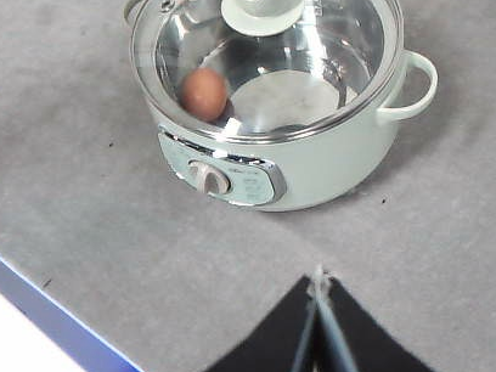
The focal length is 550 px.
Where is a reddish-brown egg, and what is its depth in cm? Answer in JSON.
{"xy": [206, 93], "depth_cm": 51.0}
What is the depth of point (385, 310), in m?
0.489
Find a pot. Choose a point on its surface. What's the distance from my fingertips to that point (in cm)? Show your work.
Where the fingertips would meet: pixel (322, 287), depth ≈ 13.4 cm
Pot: pixel (271, 74), depth ≈ 58.5 cm
Ahead = object depth − fingertip depth = 58.5 − 13.4 = 45.1 cm
Right of the fingertips ≈ -5.5 cm
Down from the fingertips ≈ -14.1 cm
Distance = √(ahead² + right² + down²) = √(45.1² + (-5.5)² + (-14.1)²) = 47.6 cm
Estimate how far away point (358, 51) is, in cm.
54.4
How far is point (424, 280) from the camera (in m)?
0.500
